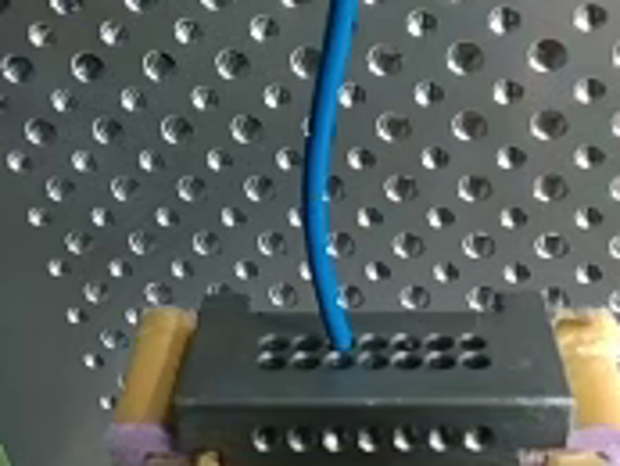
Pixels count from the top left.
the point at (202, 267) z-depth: 325mm
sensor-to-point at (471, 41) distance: 260mm
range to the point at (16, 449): 403mm
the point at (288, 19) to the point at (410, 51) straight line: 31mm
